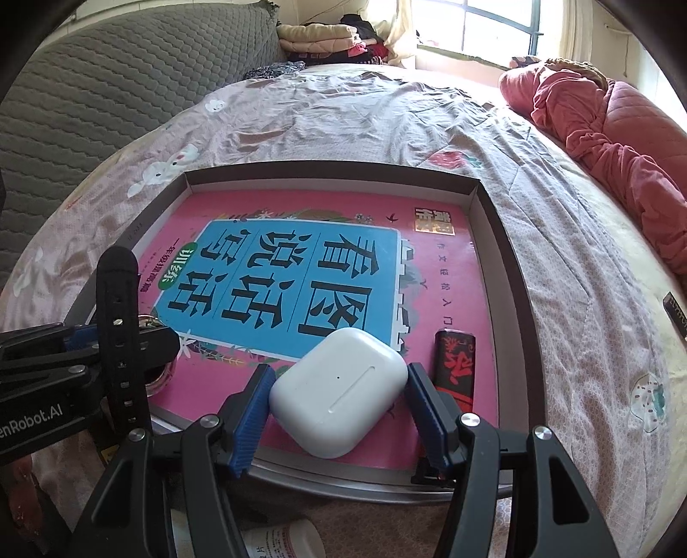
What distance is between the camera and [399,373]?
0.10 metres

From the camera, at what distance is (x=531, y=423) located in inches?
3.36

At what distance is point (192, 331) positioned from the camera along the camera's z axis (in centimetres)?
14.5

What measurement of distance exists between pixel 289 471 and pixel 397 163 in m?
0.30

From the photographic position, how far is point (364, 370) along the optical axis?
0.343 ft

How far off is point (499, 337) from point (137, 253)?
11.54 inches

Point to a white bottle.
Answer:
(283, 543)

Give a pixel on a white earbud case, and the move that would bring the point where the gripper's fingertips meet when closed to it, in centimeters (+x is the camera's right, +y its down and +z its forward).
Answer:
(338, 396), offset (-0.2, 0.1, -3.2)

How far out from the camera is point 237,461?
6.5 centimetres

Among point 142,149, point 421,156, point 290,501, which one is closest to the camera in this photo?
point 290,501

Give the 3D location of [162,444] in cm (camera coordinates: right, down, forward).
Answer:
(-5.8, 4.7, 6.1)

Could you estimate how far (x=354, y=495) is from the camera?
0.235 feet

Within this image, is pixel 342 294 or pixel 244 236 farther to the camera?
pixel 244 236

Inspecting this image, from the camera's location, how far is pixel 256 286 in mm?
164

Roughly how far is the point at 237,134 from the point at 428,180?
0.34 meters

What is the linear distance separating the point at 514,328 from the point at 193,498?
0.16 meters

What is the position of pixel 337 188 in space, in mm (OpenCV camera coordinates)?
(-3, -102, 225)

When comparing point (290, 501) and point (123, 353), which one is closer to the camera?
point (123, 353)

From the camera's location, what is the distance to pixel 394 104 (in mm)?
415
